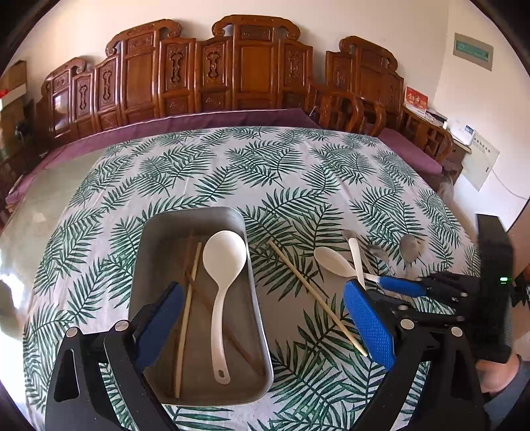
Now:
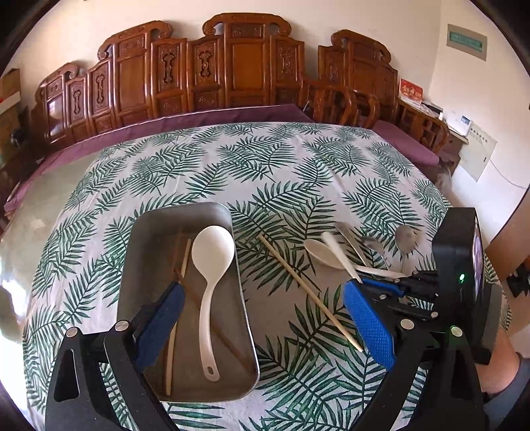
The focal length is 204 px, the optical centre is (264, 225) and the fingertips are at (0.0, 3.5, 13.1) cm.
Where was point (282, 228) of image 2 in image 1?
[291, 234]
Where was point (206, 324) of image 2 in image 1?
[219, 328]
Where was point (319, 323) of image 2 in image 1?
[327, 329]
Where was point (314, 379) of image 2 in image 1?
[321, 382]
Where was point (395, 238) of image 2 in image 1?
[399, 247]
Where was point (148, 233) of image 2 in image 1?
[159, 235]
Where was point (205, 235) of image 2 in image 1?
[216, 239]
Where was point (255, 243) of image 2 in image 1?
[265, 249]
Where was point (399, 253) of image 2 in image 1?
[403, 262]
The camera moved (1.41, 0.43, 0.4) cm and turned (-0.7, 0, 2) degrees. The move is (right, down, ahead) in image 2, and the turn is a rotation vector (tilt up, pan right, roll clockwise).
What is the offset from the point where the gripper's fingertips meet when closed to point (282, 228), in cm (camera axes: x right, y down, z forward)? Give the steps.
Same point in image 1: (291, 234)
Lens distortion: small
Without the rotation = (291, 234) rotated by (0.7, 0, -2) degrees = (291, 231)
Parallax in x = 291 - 282 = 9 px, too small to triangulate
Estimated depth ≈ 28.8 cm
Right of the camera = (x - centre x) * depth / focal length = (282 - 264) * 28.8 / 204 = 2.5 cm
Down from the camera = (y - centre y) * depth / focal length = (228 - 225) * 28.8 / 204 = 0.4 cm
From the fingertips = (right, down, depth) - fingertips = (2.5, 0.4, 28.8) - (0.0, 3.5, 13.1) = (2.5, -3.1, 15.7) cm
Between the fingers? no
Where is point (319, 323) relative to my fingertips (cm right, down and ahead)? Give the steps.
Same point in image 1: (327, 329)
Lens distortion: too large to triangulate
Estimated depth ≈ 19.8 cm
Right of the camera ≈ 6.0 cm
Down from the camera ≈ 10.7 cm
From the fingertips = (right, down, depth) - fingertips = (6.0, 10.7, 19.8) - (0.0, 3.5, 13.1) = (6.0, 7.2, 6.7) cm
Between the fingers? no
